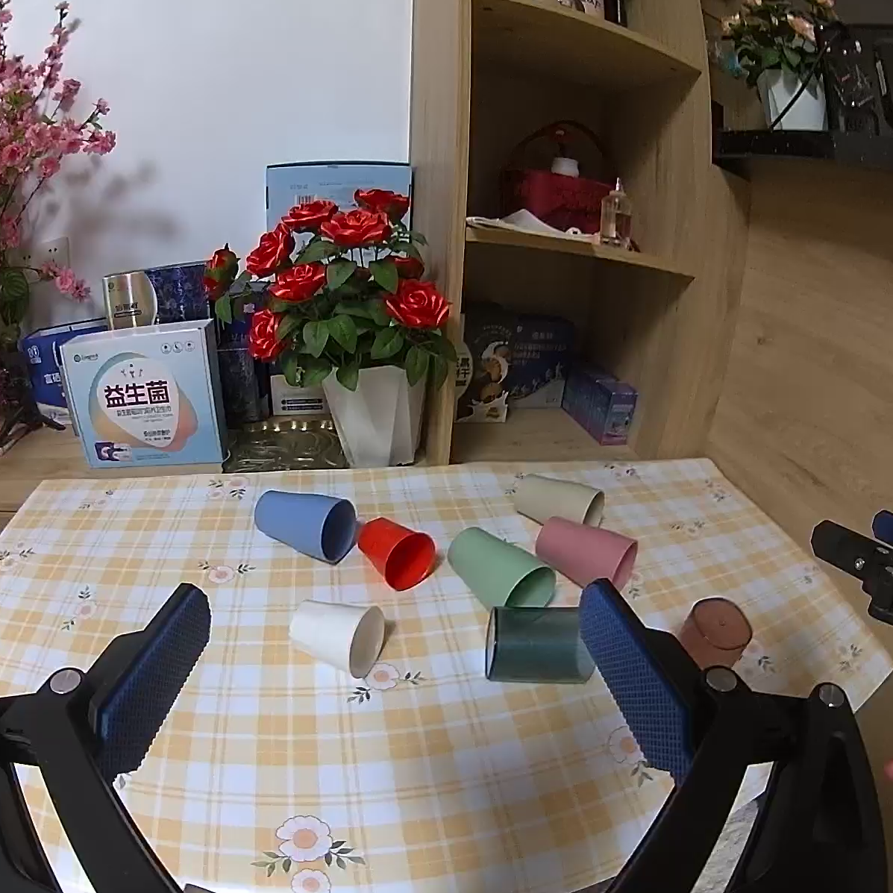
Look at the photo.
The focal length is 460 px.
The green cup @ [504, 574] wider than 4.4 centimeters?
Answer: yep
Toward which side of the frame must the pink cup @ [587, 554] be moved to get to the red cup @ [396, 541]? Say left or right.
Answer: left
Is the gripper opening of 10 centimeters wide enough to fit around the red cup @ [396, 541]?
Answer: yep
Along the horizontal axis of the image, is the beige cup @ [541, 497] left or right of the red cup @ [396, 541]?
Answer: right
